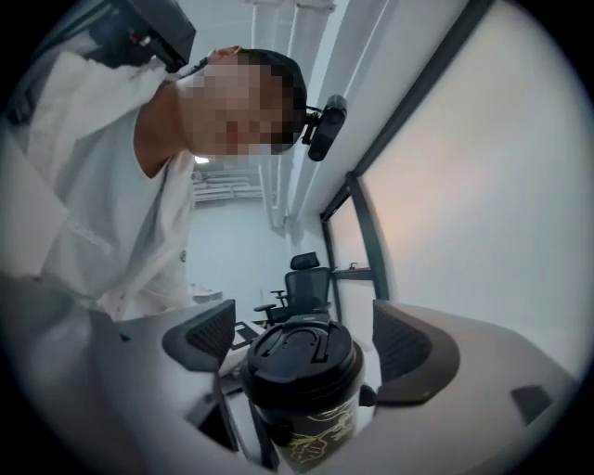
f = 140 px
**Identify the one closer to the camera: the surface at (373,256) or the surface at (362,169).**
surface at (373,256)

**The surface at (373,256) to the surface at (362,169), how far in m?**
0.81

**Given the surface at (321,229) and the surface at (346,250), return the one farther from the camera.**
surface at (321,229)

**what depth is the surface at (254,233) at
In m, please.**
3.14

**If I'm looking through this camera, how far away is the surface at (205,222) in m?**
3.03

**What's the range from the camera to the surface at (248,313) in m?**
2.70

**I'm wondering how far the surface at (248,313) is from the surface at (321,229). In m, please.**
2.33

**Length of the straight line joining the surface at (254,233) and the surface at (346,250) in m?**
2.20

